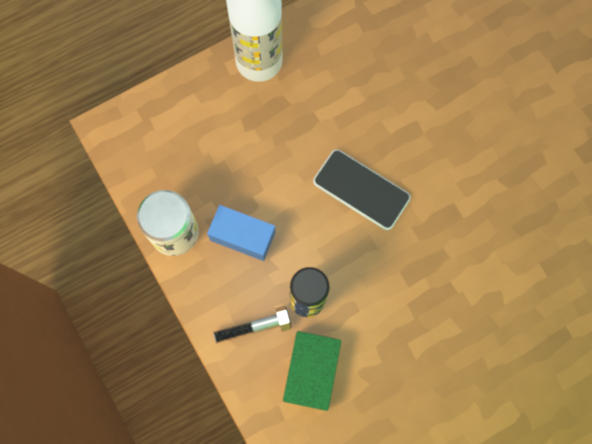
**Question:** How far does the sponge near x=311, y=371 lie from the point of view of this shot?
**Answer:** The depth is 1042 mm.

**Question:** How do the can near x=308, y=291 and the phone near x=362, y=189 compare, which is closer to the camera?
**Answer:** The can, it seems.

**Question:** What's the depth of the block near x=241, y=232 in this frame?
**Answer:** 1080 mm.

**Question:** How much deeper does the surface at x=35, y=189 sit in the image than the surface at x=1, y=319?
**Answer:** Something like 652 mm.

